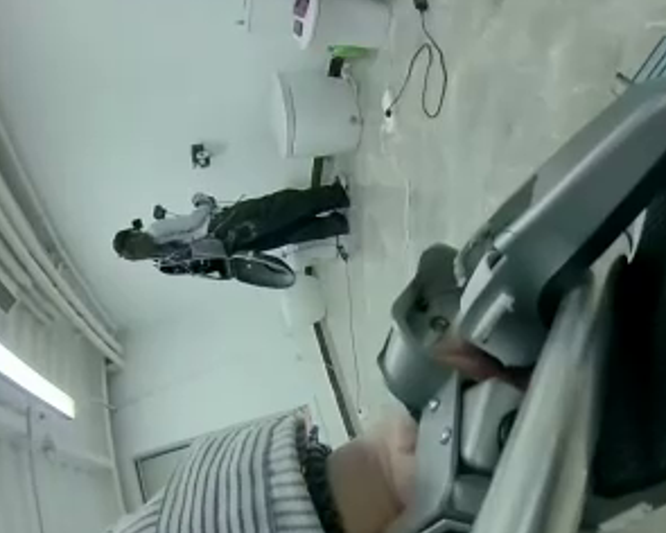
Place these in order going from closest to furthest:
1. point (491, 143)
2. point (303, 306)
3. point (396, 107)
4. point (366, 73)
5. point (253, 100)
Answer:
point (491, 143)
point (396, 107)
point (366, 73)
point (253, 100)
point (303, 306)

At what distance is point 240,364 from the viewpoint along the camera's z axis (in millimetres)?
4117

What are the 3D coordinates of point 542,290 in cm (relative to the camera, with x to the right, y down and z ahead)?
(6.0, 0.4, 8.8)

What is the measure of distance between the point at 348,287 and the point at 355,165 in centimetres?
101.1

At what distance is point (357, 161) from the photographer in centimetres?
241.2

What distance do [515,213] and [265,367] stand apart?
4.302m

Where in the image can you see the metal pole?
[524,461]

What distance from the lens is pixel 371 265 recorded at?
2405 mm

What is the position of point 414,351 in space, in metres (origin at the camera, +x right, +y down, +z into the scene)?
(0.028, 0.030, 0.119)

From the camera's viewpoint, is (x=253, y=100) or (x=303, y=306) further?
(x=303, y=306)

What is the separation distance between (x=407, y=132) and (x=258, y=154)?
5.815 ft

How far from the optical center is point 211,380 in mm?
4050

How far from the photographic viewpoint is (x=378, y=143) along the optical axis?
2.064 m

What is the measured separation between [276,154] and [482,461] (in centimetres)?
332.0

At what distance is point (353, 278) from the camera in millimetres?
2853

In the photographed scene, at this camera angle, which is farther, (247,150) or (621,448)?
(247,150)

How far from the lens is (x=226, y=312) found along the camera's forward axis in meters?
4.175

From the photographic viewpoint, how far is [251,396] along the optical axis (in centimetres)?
406.3
